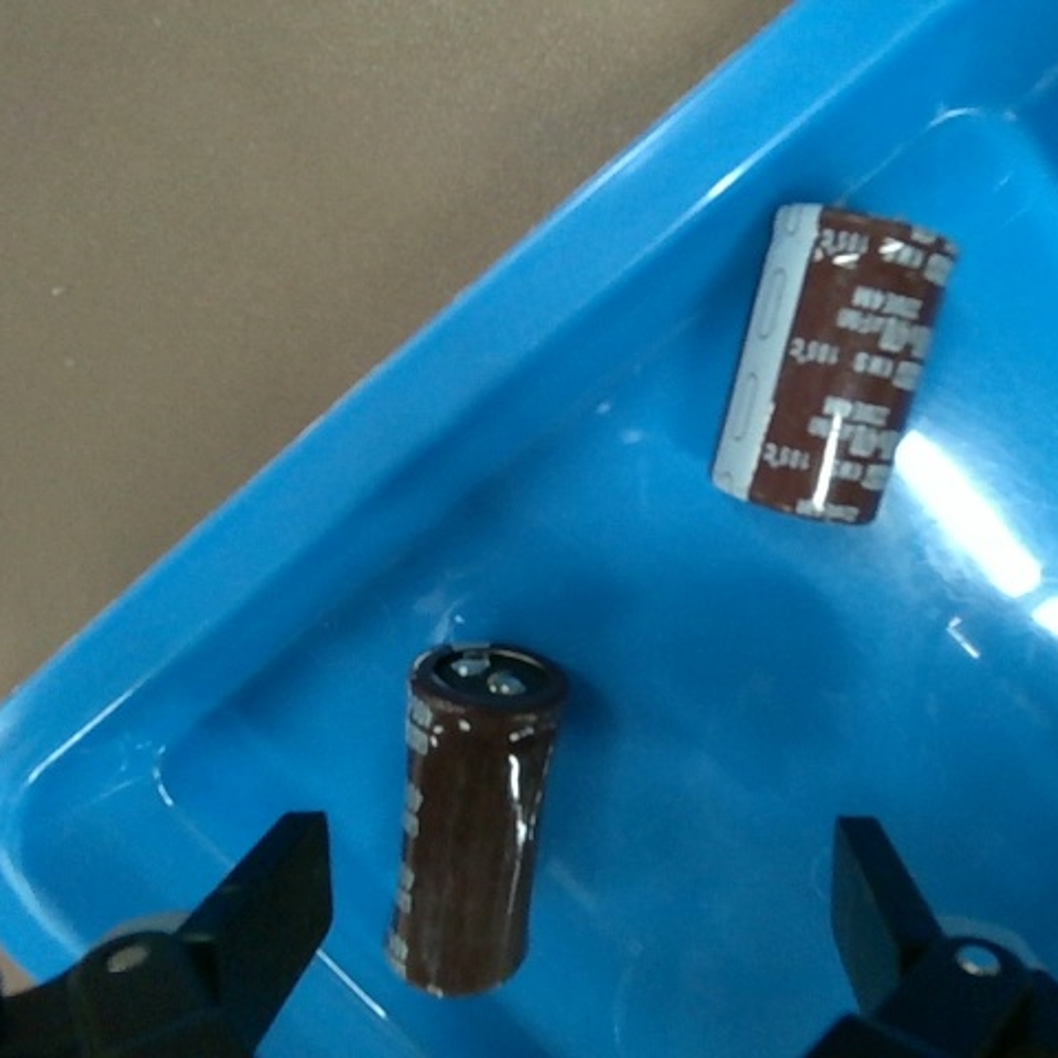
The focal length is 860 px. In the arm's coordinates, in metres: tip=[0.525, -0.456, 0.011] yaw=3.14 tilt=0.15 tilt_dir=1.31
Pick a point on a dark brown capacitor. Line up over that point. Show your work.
Dark brown capacitor: pixel (483, 704)
Spot straight below the gripper: (588, 817)
Error right in the picture ≈ -0.015 m
Error up in the picture ≈ 0.037 m
Picture right, in the arm's axes = (cos(yaw), sin(yaw)) = (cos(3.14), sin(3.14)) = (-1.000, 0.002)
Picture up, in the arm's axes = (-sin(yaw), cos(yaw)) = (-0.002, -1.000)
Move = error right * picture right + error up * picture up = -0.015 * (-1.000, 0.002) + 0.037 * (-0.002, -1.000) = (0.015, -0.037) m
Target = tip + move = (0.525, -0.456) + (0.015, -0.037) = (0.540, -0.493) m
Length of the move = sqrt(0.015^2 + (-0.037)^2) = 0.040 m
Lined up before moving (within 0.02 m)? 0.040 >= 0.02, so no
